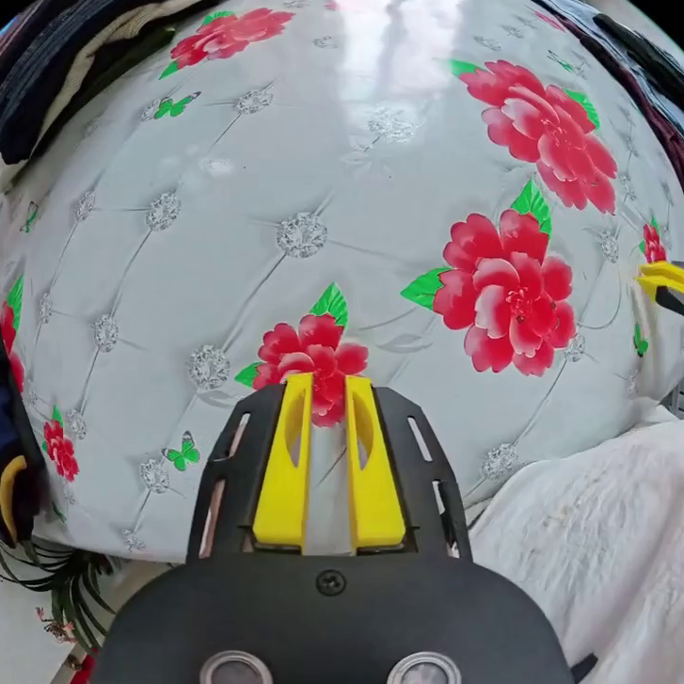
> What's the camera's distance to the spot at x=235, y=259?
18.5 centimeters, roughly.
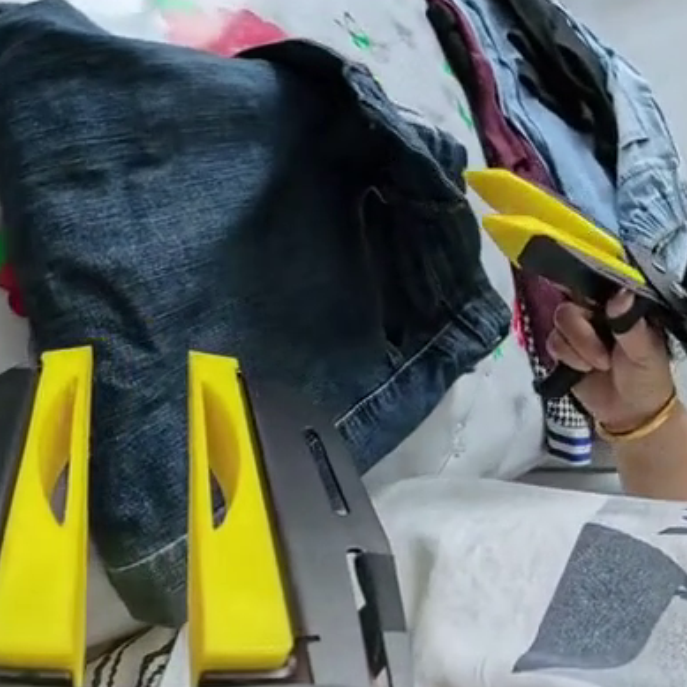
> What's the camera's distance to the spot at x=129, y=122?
20.6 centimeters, roughly.
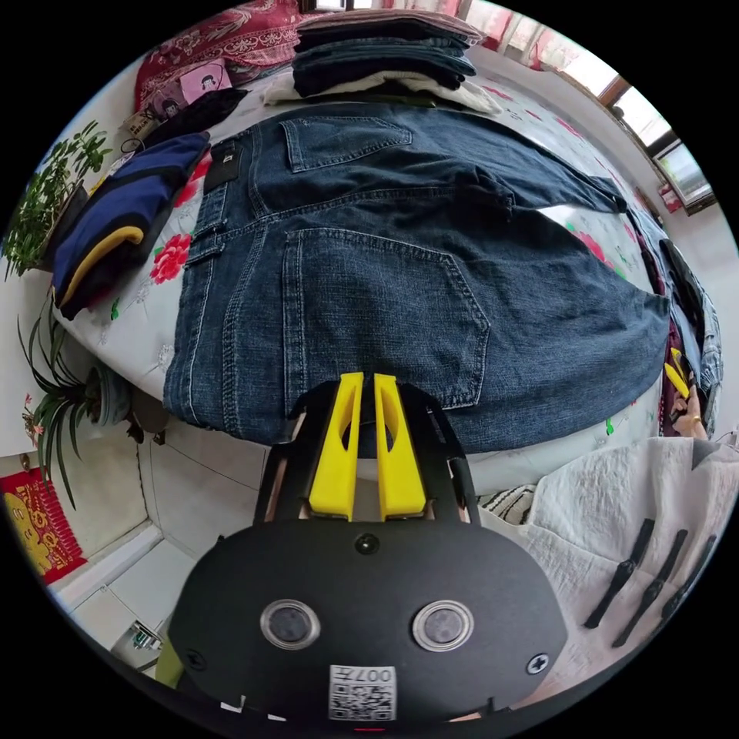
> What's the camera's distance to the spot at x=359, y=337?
16.5 centimeters, roughly.
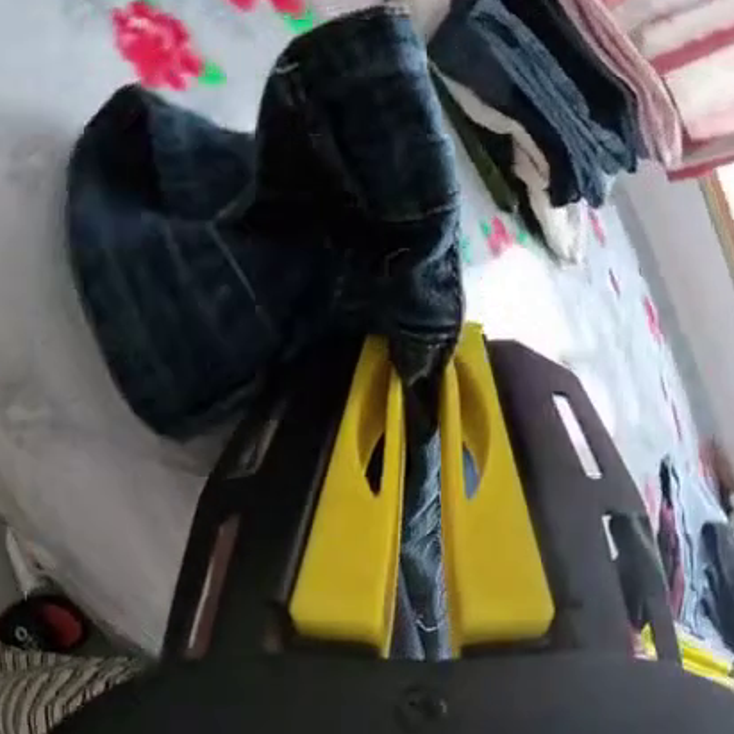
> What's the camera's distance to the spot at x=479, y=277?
59.1 centimeters, roughly.
